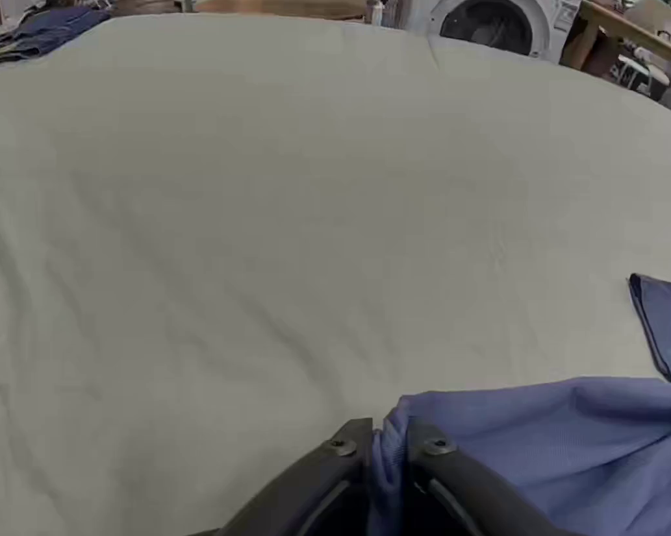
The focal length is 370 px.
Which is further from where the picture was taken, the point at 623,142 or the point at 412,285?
the point at 623,142

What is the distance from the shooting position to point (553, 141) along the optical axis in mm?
402

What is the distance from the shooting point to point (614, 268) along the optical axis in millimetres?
263

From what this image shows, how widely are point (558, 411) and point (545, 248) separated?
165 millimetres

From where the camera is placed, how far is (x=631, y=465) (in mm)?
126

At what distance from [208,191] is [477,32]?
124.7cm

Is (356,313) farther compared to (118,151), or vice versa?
(118,151)

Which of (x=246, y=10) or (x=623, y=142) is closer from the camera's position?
(x=623, y=142)

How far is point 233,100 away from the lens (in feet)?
1.231

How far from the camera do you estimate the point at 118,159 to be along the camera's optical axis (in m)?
0.292

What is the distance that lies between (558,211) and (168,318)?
333mm

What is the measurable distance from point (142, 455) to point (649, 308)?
0.365 m

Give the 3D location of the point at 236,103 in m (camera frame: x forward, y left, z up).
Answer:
(0.370, 0.111, 0.177)

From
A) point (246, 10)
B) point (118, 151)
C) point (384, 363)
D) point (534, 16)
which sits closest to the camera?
point (384, 363)

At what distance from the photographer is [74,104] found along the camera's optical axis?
360mm

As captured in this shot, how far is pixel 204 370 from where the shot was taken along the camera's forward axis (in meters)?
0.186

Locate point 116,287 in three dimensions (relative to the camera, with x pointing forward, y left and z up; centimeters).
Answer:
(21.1, 14.0, -1.3)

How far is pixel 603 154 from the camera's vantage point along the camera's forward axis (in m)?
0.406

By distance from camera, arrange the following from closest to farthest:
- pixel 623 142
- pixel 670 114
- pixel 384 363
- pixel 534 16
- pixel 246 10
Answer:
pixel 384 363
pixel 623 142
pixel 670 114
pixel 534 16
pixel 246 10

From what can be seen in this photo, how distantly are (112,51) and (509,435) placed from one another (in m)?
0.718

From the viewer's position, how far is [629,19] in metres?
1.113

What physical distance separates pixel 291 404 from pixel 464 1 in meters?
1.296

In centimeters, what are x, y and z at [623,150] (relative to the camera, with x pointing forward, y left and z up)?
(43.1, -43.8, 18.3)
